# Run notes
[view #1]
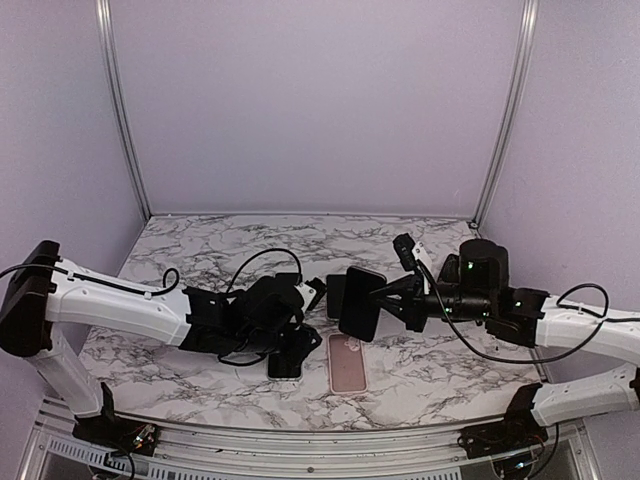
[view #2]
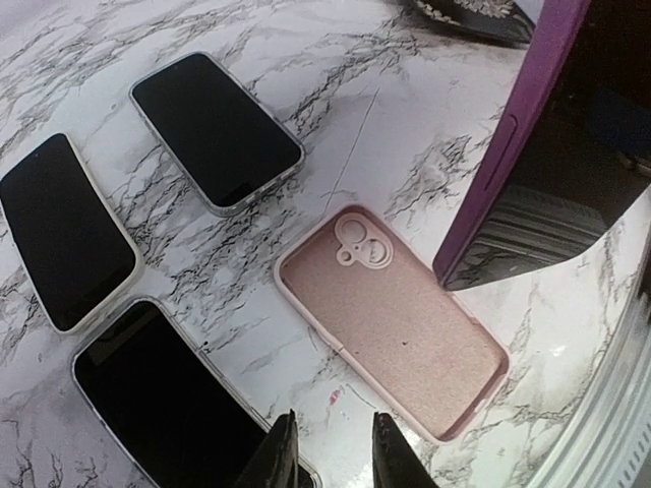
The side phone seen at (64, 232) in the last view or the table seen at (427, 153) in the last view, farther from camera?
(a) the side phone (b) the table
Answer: (b)
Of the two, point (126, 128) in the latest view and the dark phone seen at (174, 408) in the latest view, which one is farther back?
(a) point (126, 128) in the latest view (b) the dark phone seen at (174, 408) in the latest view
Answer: (a)
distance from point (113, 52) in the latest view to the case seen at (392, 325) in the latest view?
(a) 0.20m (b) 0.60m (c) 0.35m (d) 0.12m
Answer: (c)
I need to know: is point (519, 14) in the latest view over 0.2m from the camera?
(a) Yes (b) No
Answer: (a)
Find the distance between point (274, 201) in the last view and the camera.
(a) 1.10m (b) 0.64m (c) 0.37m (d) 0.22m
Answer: (d)
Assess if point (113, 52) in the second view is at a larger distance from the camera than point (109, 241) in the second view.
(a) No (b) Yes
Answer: (b)
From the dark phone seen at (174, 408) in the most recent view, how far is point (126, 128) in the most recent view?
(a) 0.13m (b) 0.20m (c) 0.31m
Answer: (b)
